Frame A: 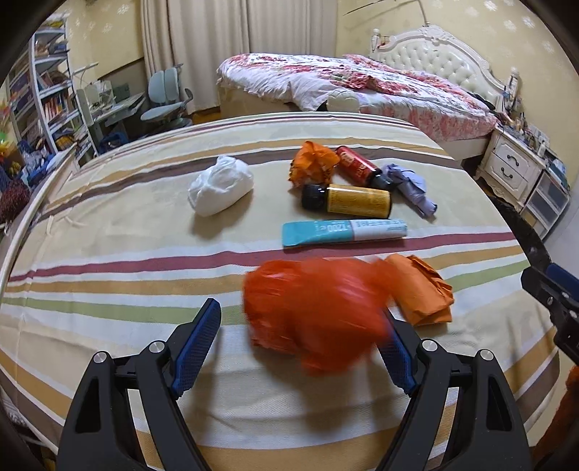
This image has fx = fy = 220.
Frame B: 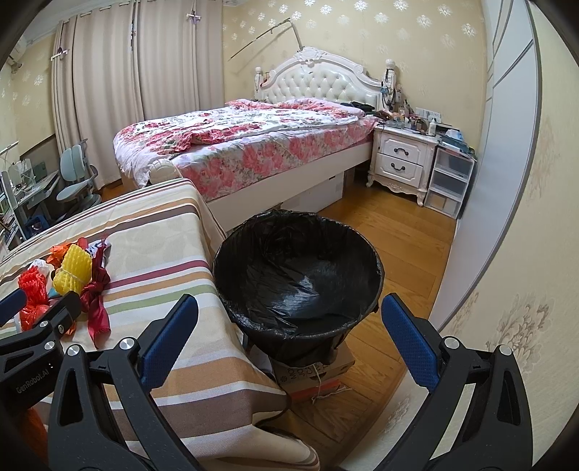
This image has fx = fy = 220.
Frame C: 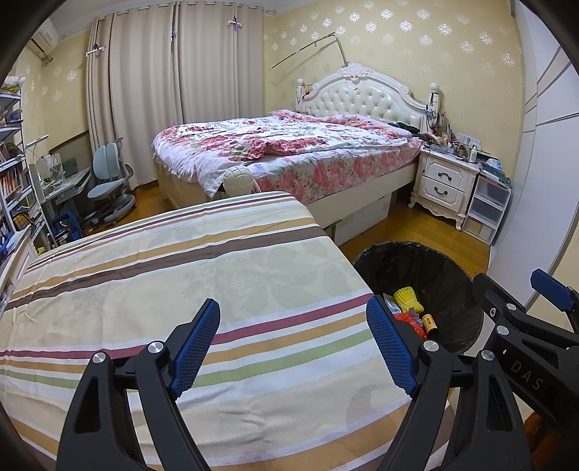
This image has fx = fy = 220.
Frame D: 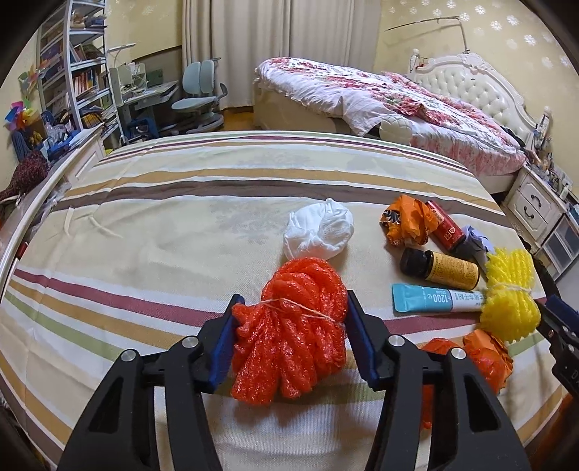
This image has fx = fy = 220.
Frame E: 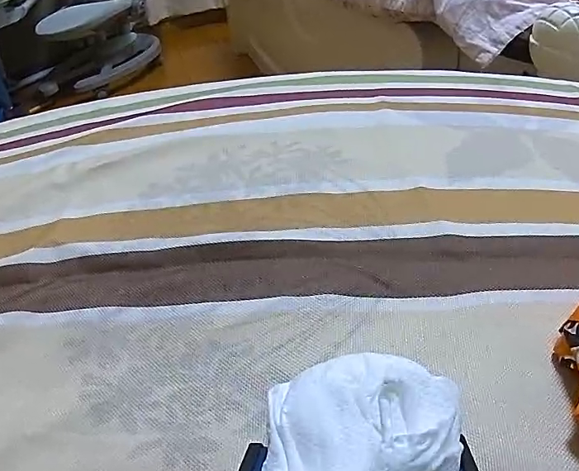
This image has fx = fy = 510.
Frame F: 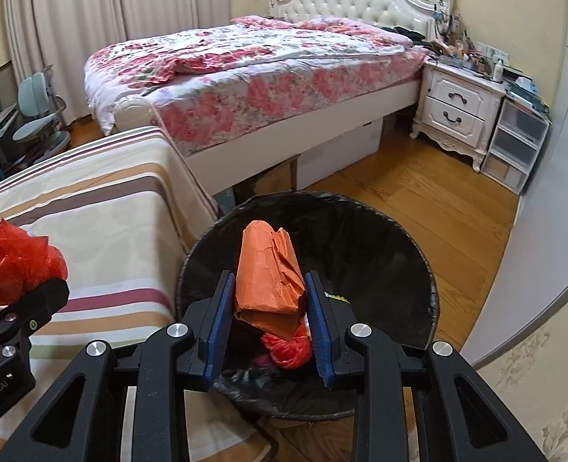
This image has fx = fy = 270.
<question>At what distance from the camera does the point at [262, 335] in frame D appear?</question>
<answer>about 9 centimeters</answer>
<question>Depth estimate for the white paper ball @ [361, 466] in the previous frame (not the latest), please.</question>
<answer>about 9 centimeters</answer>
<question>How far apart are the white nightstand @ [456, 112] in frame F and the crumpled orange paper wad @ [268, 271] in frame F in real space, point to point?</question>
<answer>about 172 centimeters</answer>
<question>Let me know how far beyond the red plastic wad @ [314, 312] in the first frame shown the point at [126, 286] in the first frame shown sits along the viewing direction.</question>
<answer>about 5 centimeters</answer>
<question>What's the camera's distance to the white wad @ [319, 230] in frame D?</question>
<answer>about 14 centimeters</answer>
